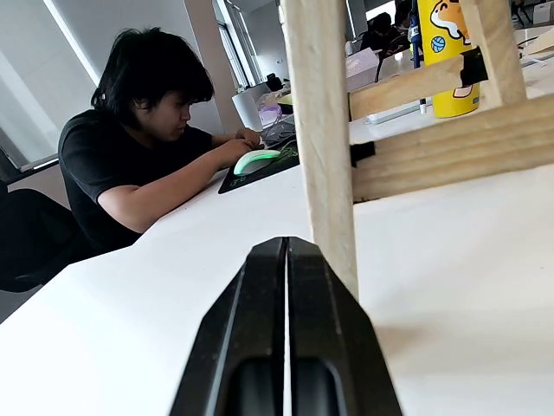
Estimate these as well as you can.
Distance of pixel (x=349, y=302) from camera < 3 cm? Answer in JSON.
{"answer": false}
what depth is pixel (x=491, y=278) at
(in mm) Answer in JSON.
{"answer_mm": 166}
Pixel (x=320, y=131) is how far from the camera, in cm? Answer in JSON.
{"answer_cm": 10.4}
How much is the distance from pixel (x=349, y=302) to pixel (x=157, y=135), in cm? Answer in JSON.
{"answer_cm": 79.6}
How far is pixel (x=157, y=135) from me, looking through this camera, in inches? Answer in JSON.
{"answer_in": 28.4}
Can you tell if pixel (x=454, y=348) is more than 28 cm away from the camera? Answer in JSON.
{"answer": false}
